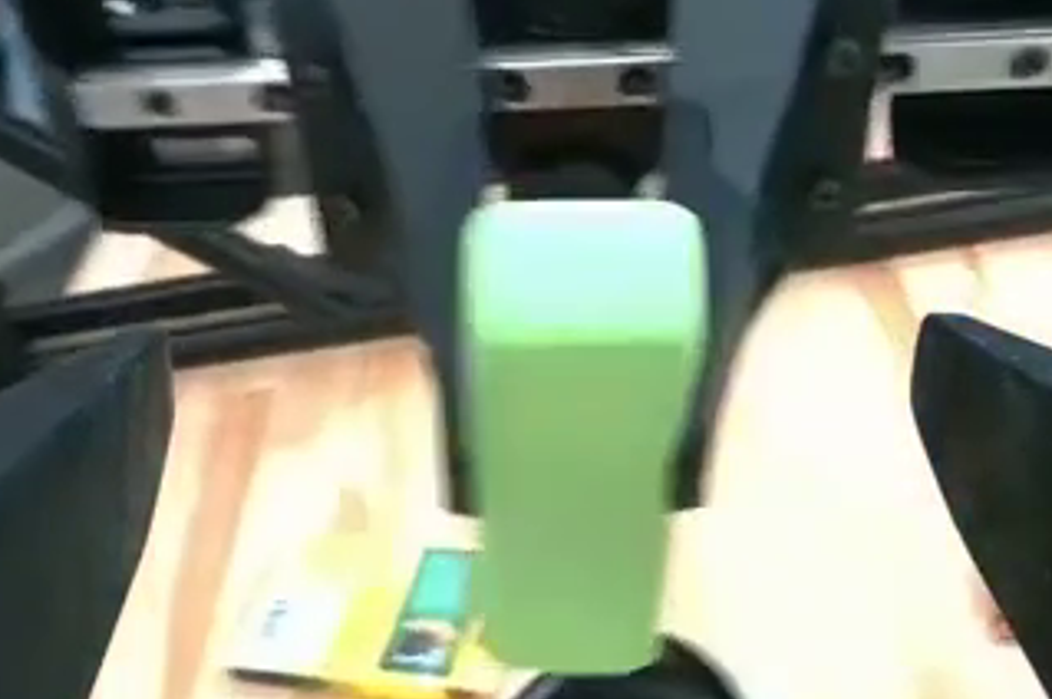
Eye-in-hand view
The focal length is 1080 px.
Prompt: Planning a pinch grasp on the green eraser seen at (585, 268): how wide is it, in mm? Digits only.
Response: 20

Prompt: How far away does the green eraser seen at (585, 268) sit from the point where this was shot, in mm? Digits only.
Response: 98

